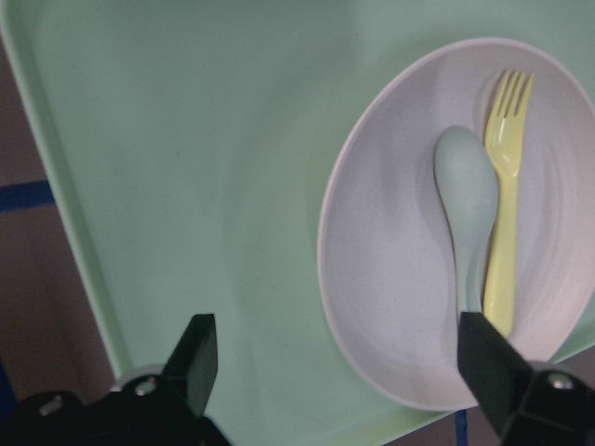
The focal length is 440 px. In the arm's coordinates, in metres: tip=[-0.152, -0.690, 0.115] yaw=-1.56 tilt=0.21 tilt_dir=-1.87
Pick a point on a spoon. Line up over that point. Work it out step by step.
Spoon: at (463, 171)
Where the gripper would land: (302, 258)
Gap right in the picture ≈ 0.087 m
Gap up in the picture ≈ 0.043 m
Picture right, in the arm's axes = (cos(yaw), sin(yaw)) = (cos(-1.56), sin(-1.56)) = (0.011, -1.000)
Picture up, in the arm's axes = (-sin(yaw), cos(yaw)) = (1.000, 0.011)
Move = gap right * picture right + gap up * picture up = 0.087 * (0.011, -1.000) + 0.043 * (1.000, 0.011) = (0.044, -0.087) m
Target = tip + move = (-0.152, -0.690) + (0.044, -0.087) = (-0.108, -0.777) m
Distance to move = sqrt(0.044^2 + (-0.087)^2) = 0.097 m
Lined up already (within 0.02 m)? 0.097 >= 0.02, so no
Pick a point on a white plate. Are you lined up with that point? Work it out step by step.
White plate: at (385, 250)
Where the gripper would land: (302, 258)
Gap right in the picture ≈ 0.048 m
Gap up in the picture ≈ -0.001 m
Picture right, in the arm's axes = (cos(yaw), sin(yaw)) = (cos(-1.56), sin(-1.56)) = (0.011, -1.000)
Picture up, in the arm's axes = (-sin(yaw), cos(yaw)) = (1.000, 0.011)
Move = gap right * picture right + gap up * picture up = 0.048 * (0.011, -1.000) + (-0.001) * (1.000, 0.011) = (0.000, -0.048) m
Target = tip + move = (-0.152, -0.690) + (0.000, -0.048) = (-0.152, -0.738) m
Distance to move = sqrt(0.000^2 + (-0.048)^2) = 0.048 m
Lined up (within 0.02 m)? 0.048 >= 0.02, so no
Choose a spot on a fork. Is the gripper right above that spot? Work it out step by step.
Fork: at (503, 141)
Where the gripper would land: (302, 258)
Gap right in the picture ≈ 0.116 m
Gap up in the picture ≈ 0.057 m
Picture right, in the arm's axes = (cos(yaw), sin(yaw)) = (cos(-1.56), sin(-1.56)) = (0.011, -1.000)
Picture up, in the arm's axes = (-sin(yaw), cos(yaw)) = (1.000, 0.011)
Move = gap right * picture right + gap up * picture up = 0.116 * (0.011, -1.000) + 0.057 * (1.000, 0.011) = (0.058, -0.115) m
Target = tip + move = (-0.152, -0.690) + (0.058, -0.115) = (-0.094, -0.805) m
Distance to move = sqrt(0.058^2 + (-0.115)^2) = 0.129 m
Lined up (within 0.02 m)? 0.129 >= 0.02, so no
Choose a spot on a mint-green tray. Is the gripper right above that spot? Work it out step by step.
Mint-green tray: at (192, 121)
Where the gripper would land: (302, 258)
Gap right in the picture ≈ -0.050 m
Gap up in the picture ≈ 0.073 m
Picture right, in the arm's axes = (cos(yaw), sin(yaw)) = (cos(-1.56), sin(-1.56)) = (0.011, -1.000)
Picture up, in the arm's axes = (-sin(yaw), cos(yaw)) = (1.000, 0.011)
Move = gap right * picture right + gap up * picture up = -0.050 * (0.011, -1.000) + 0.073 * (1.000, 0.011) = (0.072, 0.051) m
Target = tip + move = (-0.152, -0.690) + (0.072, 0.051) = (-0.080, -0.639) m
Distance to move = sqrt(0.072^2 + 0.051^2) = 0.088 m
Lined up (within 0.02 m)? 0.088 >= 0.02, so no
